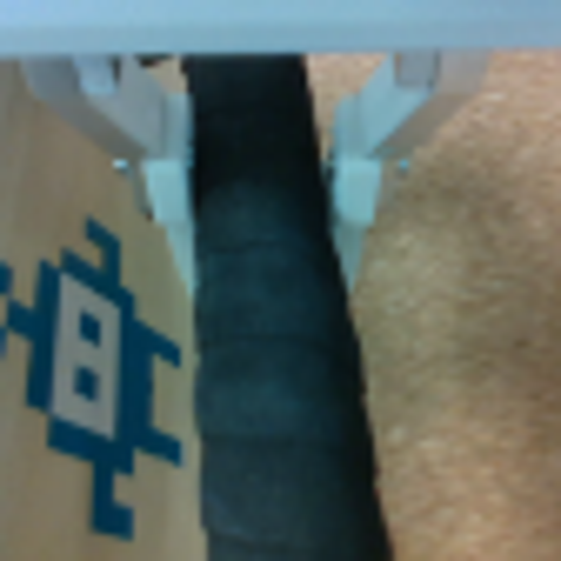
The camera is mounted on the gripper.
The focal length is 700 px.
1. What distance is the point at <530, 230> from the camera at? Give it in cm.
around 27.7 cm
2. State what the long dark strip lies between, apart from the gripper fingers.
The dark strip lies between the light panel with the pixel-style figure on its left and the blurry tan surface on its right.
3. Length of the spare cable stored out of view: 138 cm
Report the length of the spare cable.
The spare cable is 138 cm long.
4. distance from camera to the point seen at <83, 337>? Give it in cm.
around 16.1 cm
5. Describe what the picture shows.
A close view from above shows two pale gripper fingers on either side of a long dark segmented strip, with a light wood-like panel bearing a blue pixel-style figure on the left and a blurry tan surface on the right.
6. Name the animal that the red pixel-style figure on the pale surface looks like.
The pixel-style figure is blue rather than red, and it looks a bit like a turtle or a bug.
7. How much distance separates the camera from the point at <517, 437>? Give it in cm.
around 24.7 cm
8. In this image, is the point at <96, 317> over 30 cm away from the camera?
no
